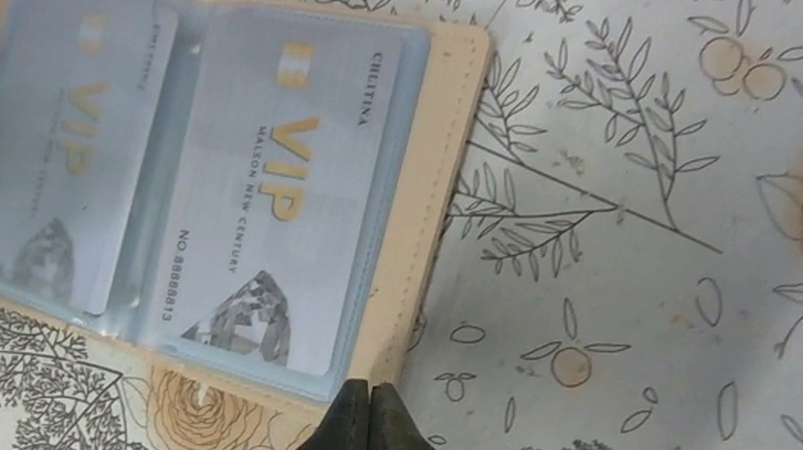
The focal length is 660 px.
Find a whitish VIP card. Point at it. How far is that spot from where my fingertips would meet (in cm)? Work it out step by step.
Where the fingertips would meet: pixel (370, 398), depth ≈ 14.9 cm
Whitish VIP card: pixel (266, 209), depth ≈ 17.1 cm
Forward = object depth − fingertip depth = 17.1 − 14.9 = 2.2 cm
Right of the fingertips ≈ -2.7 cm
Down from the fingertips ≈ -4.6 cm
Straight-line distance = √(forward² + right² + down²) = √(2.2² + (-2.7)² + (-4.6)²) = 5.8 cm
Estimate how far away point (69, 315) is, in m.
0.19
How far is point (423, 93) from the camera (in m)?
0.16
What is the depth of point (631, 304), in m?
0.15
